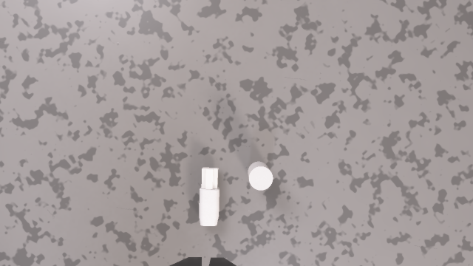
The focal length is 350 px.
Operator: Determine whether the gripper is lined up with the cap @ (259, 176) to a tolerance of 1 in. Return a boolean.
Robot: False
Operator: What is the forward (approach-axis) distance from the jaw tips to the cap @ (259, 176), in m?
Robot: Approximately 0.097 m.
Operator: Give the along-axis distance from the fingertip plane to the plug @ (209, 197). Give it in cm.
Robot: Approximately 11.5 cm.
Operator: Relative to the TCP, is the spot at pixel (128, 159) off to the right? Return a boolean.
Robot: False
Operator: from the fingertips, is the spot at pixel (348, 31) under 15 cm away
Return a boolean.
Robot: False
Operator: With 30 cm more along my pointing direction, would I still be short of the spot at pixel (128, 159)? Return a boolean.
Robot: False
